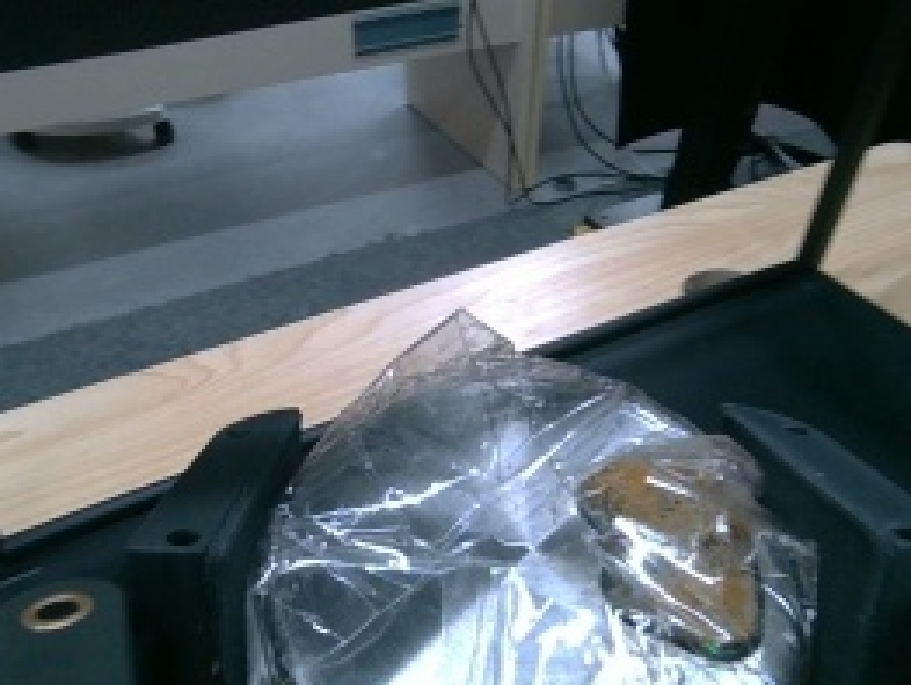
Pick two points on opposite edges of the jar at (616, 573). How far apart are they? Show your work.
Actual span: about 5.7 cm
Edge pixels: (265, 573), (815, 573)
Apparent span = 815 - 265 = 550 px
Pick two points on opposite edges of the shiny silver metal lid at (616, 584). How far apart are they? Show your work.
Actual span: about 5.7 cm
Edge pixels: (265, 567), (813, 595)
Apparent span = sqrt((813 - 265)^2 + (595 - 567)^2) = 549 px
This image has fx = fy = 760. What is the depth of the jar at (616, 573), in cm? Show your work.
Depth = focal length * actual span / apparent span = 760 * 5.7 / 550 = 7.9 cm
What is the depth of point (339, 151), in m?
2.058
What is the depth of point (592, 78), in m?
2.038
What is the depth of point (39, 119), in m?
1.226
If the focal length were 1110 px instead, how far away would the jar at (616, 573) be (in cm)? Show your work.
Depth = focal length * actual span / apparent span = 1110 * 5.7 / 550 = 11.5 cm
